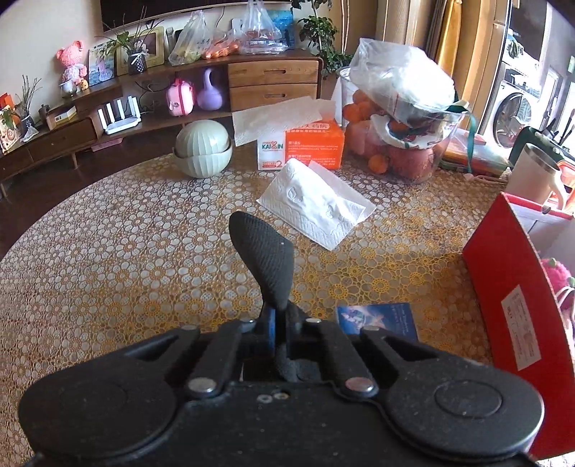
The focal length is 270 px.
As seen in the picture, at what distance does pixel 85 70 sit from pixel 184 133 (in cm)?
162.9

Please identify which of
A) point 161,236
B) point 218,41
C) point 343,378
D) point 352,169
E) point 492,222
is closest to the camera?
point 343,378

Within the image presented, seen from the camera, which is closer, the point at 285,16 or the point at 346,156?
the point at 346,156

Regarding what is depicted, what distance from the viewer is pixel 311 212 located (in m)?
0.33

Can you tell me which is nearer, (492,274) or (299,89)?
(492,274)

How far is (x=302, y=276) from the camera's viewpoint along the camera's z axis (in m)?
0.28

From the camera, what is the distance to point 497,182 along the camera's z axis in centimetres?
42.1

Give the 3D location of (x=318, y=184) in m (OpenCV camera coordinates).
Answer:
(0.047, -0.080, 0.345)

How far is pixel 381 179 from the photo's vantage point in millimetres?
396

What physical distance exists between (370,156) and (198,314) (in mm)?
339

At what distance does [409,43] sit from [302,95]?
2.377 feet

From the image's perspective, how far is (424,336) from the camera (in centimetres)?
22.9

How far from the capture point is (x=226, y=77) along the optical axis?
121.0 cm

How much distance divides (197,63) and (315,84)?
0.66 meters

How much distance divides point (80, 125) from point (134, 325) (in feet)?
5.07

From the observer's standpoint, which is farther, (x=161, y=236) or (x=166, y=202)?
(x=166, y=202)

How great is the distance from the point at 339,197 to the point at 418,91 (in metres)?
0.18

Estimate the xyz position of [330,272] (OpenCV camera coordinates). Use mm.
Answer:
(50, 29, 281)

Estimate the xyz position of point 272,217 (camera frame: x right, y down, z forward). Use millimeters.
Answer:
(-13, -35, 335)

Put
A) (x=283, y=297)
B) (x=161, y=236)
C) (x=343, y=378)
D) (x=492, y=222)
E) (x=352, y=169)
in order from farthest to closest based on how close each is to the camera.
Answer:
(x=352, y=169) > (x=161, y=236) > (x=492, y=222) > (x=283, y=297) > (x=343, y=378)

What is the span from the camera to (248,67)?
3.779ft

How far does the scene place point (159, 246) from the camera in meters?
0.30

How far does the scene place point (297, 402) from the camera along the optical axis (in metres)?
0.06
